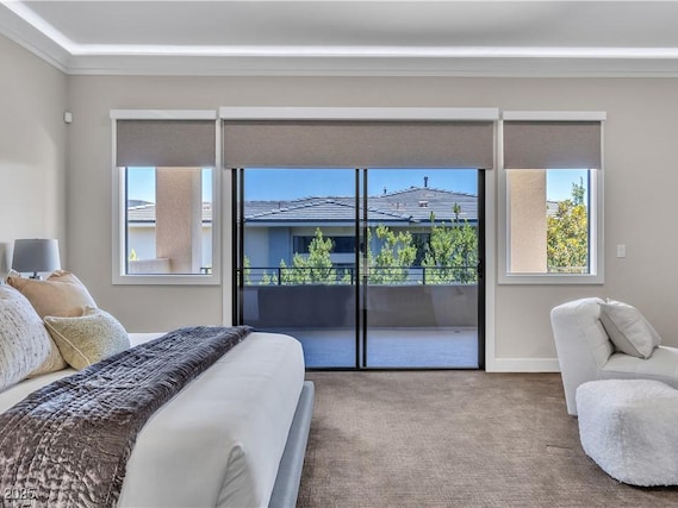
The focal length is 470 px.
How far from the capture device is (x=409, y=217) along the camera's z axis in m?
4.42

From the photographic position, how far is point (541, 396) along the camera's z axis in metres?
3.58

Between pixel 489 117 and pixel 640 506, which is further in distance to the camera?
pixel 489 117

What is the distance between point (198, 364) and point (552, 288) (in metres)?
3.43

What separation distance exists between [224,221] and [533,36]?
3043 mm

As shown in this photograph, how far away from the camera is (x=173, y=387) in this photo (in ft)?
5.58

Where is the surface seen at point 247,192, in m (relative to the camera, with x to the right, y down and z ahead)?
(-0.84, -0.57, 4.38)

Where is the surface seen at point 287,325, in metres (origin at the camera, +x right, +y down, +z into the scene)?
(-0.48, 0.68, 4.48)

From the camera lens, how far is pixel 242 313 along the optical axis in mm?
4431

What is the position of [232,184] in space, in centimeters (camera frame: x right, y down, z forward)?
(-96, -63, 431)

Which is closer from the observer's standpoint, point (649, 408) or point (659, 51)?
point (649, 408)

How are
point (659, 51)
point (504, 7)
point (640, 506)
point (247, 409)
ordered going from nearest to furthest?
point (247, 409) → point (640, 506) → point (504, 7) → point (659, 51)

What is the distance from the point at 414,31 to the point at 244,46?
1444 mm

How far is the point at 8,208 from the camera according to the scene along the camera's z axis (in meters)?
3.47

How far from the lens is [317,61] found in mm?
4146

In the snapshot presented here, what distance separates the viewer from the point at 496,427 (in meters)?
3.01

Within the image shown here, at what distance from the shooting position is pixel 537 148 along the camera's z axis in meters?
4.20

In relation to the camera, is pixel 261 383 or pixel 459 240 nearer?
pixel 261 383

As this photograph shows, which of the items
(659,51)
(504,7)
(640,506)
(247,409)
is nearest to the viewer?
(247,409)

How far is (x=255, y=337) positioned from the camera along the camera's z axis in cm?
273

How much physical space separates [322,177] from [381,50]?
1.22 metres

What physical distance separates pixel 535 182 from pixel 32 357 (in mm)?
4025

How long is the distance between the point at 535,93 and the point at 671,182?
58.3 inches
